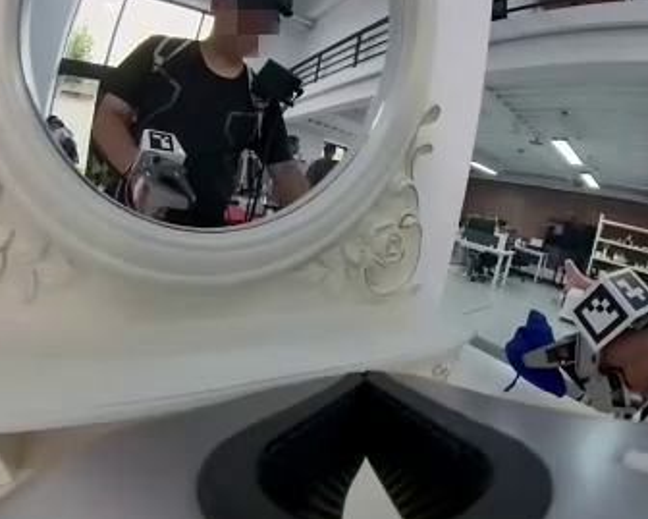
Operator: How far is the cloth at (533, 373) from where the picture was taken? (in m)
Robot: around 0.352 metres
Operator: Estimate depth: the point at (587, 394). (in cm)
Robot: around 27.3 centimetres
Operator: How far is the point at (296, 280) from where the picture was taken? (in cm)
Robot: around 36.2 centimetres
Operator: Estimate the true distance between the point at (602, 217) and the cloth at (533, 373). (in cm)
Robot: around 578.4 centimetres
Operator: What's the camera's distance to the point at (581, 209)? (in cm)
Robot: around 408.1 centimetres
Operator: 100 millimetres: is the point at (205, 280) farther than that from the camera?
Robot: yep
